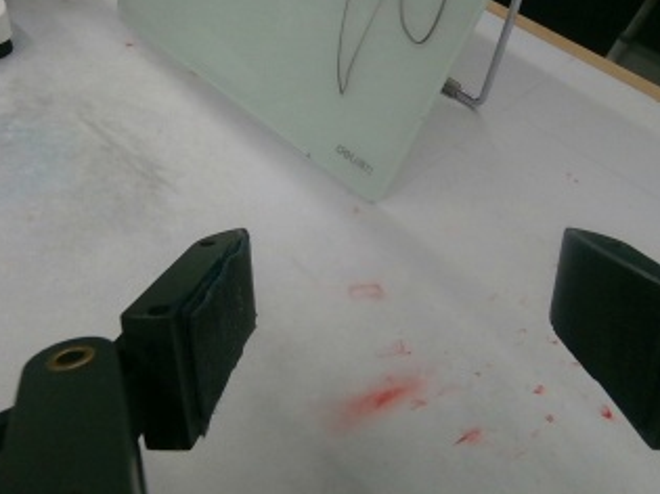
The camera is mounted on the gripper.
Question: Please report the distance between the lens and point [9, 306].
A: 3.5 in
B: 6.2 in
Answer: B

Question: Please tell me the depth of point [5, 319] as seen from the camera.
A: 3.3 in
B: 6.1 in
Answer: B

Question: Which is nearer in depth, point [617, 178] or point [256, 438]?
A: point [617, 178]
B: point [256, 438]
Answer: B

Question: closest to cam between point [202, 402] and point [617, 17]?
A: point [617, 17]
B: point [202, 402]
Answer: B

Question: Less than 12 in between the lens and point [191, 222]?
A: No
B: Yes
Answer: B

